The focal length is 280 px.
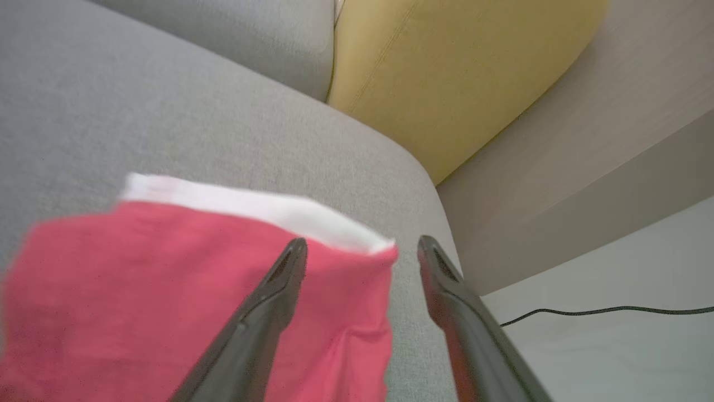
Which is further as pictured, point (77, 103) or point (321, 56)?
point (321, 56)

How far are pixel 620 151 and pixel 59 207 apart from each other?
0.574 metres

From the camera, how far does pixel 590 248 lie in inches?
22.55

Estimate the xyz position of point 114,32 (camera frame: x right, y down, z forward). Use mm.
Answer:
(-210, -165, 224)

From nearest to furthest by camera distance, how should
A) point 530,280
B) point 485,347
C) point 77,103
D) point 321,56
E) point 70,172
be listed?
point 485,347
point 70,172
point 77,103
point 321,56
point 530,280

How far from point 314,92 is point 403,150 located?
227 millimetres

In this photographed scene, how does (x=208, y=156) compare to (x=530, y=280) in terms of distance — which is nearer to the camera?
(x=208, y=156)

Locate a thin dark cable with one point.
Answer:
[585, 312]

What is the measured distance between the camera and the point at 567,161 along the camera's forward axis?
0.422 m

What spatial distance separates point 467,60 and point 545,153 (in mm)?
202

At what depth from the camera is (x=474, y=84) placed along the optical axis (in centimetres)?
43.8

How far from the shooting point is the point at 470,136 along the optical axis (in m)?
0.529

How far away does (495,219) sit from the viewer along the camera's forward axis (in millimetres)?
514

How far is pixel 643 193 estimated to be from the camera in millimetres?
421

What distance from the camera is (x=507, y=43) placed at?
39.0 cm

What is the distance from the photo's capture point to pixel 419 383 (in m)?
0.207

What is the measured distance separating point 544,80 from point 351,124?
33.8 cm

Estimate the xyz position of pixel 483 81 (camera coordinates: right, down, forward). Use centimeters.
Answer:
(20.3, -22.8, 43.6)
